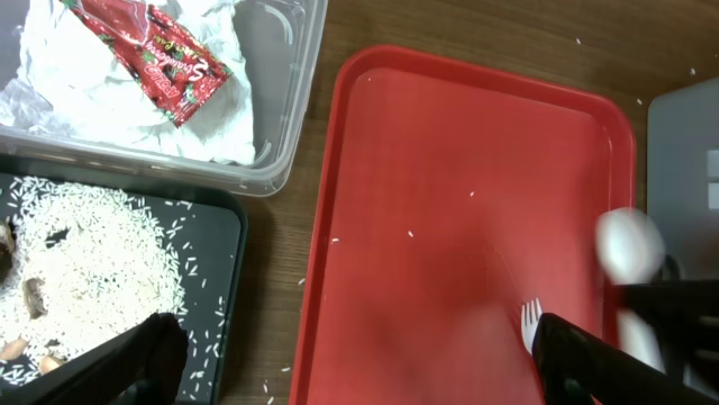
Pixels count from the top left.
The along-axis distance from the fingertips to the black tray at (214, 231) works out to 176 mm.
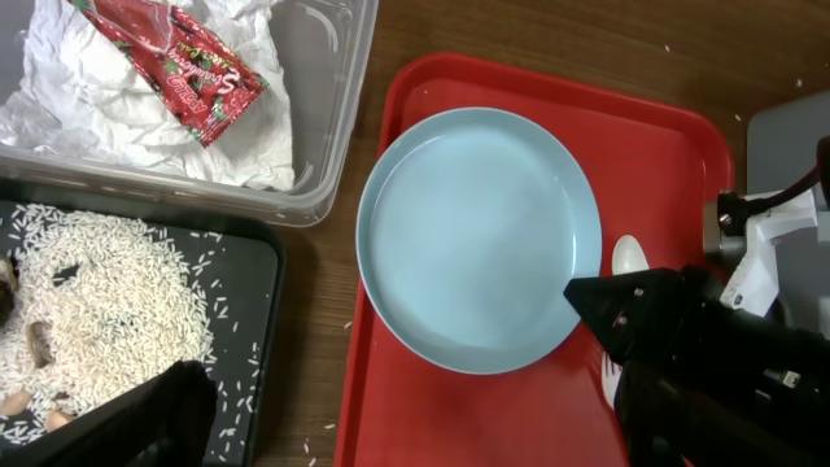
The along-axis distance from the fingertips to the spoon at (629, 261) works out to 214 mm.
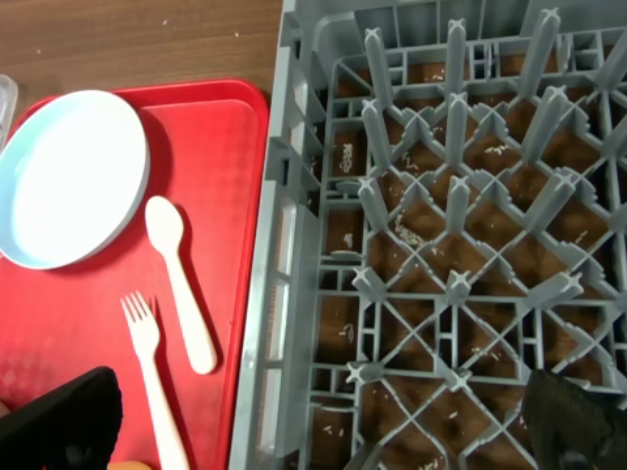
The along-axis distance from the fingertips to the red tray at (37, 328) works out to 240 mm.
